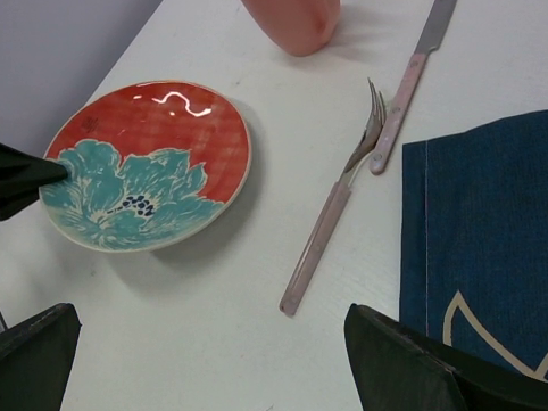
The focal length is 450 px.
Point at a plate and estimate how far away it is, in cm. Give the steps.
Pixel: (156, 155)
Opposite edges: (42, 201), (247, 133)
Apparent size = √((247 - 42)² + (201 - 133)²) = 216 px
True size ≈ 21.0 cm
Depth = focal length × true size / apparent size = 450 × 21.0 / 216 = 43.8 cm
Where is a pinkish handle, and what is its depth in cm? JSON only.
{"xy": [385, 144], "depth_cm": 36.2}
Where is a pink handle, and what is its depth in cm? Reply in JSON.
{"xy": [330, 0], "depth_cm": 40.4}
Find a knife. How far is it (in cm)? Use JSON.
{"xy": [436, 26], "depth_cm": 38.4}
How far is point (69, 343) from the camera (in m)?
0.142
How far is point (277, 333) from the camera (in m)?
0.352
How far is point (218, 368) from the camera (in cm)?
37.0
